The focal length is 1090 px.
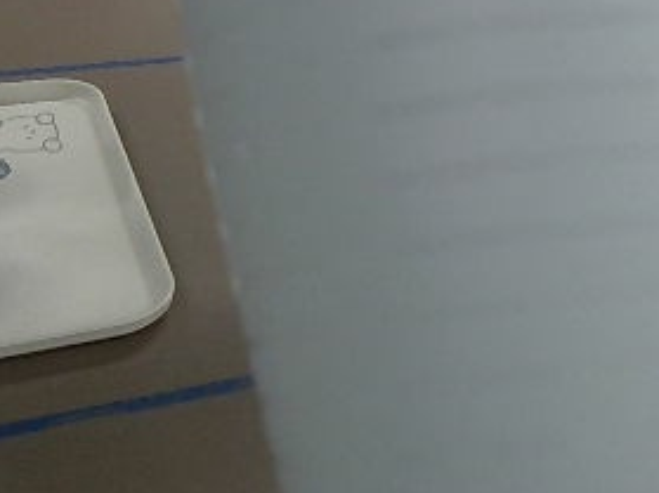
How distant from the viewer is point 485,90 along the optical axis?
4.95 inches

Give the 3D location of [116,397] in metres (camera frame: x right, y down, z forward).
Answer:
(-0.105, 0.075, 0.576)

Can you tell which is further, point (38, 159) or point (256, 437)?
point (38, 159)

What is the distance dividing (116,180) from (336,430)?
623 mm

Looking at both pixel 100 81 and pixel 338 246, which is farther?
pixel 100 81

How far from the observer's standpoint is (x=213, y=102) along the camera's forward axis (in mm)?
147

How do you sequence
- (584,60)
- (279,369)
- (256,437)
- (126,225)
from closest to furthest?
(584,60)
(279,369)
(256,437)
(126,225)

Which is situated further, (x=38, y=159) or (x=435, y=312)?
(x=38, y=159)

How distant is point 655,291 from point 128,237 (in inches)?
23.10

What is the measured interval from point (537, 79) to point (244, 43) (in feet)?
0.12

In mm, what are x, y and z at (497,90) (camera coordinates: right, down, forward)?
(19, -18, 126)

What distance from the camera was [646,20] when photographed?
127 mm

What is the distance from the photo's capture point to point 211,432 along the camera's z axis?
0.56m

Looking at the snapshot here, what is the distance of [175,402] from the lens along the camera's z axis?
1.879 feet

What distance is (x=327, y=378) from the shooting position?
0.14 m

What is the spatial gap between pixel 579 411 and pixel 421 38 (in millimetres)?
49

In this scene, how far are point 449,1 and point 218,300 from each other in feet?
1.74

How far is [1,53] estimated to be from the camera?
91.3 centimetres

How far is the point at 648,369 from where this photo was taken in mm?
132

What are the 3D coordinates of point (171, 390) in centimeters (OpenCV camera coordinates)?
(-7.9, 7.3, 57.9)

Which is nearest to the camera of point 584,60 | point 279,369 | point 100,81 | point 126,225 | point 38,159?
point 584,60

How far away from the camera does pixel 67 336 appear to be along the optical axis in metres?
0.60
